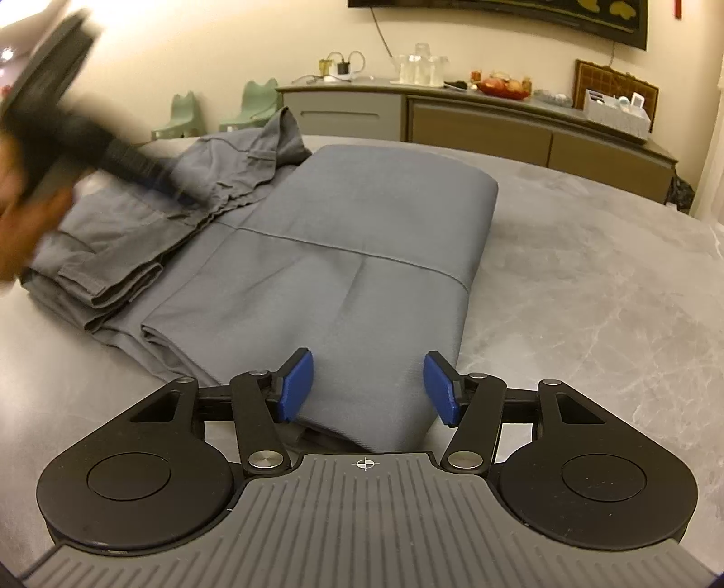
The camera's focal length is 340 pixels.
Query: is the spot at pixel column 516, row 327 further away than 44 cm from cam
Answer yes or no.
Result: no
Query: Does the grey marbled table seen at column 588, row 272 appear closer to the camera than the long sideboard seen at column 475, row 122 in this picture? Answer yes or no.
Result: yes
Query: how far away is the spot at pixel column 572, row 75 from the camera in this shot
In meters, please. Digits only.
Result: 1.145
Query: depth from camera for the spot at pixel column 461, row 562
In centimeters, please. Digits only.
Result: 3.9
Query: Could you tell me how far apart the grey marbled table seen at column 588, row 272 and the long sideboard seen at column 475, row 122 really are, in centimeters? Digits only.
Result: 119.3
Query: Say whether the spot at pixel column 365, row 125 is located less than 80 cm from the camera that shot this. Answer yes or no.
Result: no
